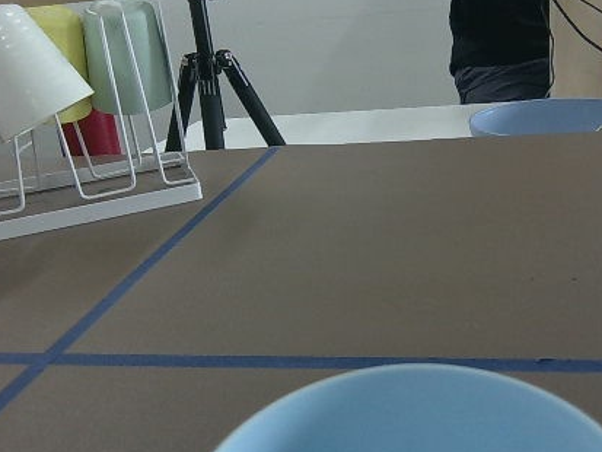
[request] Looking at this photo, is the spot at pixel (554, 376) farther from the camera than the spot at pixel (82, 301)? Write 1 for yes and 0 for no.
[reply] 0
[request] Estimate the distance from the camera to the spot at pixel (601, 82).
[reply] 1131 millimetres
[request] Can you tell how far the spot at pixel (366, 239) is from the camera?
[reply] 442 millimetres
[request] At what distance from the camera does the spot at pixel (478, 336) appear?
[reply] 314 millimetres
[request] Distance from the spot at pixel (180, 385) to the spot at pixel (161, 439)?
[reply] 36 millimetres
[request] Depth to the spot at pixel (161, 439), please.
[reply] 277 millimetres
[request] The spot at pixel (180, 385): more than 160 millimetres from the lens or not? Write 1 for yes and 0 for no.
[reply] 1
